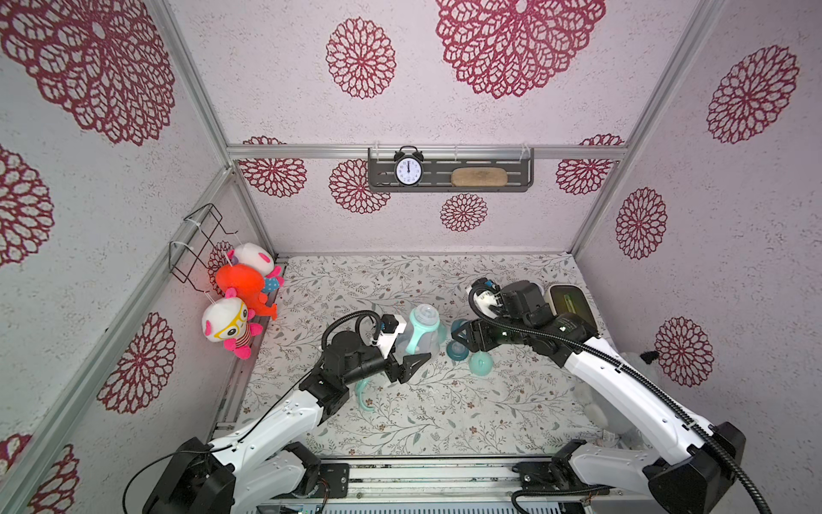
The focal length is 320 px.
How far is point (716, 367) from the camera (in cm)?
71.1
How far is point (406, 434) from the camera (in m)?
0.83
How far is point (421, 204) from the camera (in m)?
1.12
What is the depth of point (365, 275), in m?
1.17
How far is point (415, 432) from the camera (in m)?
0.83
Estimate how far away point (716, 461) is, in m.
0.38
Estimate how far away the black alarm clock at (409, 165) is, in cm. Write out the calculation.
Physical size ~ 12.6 cm
Endpoints: (409, 144), (409, 186)
Apparent size = 186 - 144 = 42 px
Distance from the camera = focal length * physical size / apparent size = 320 * 12.6 / 42 = 96.0 cm
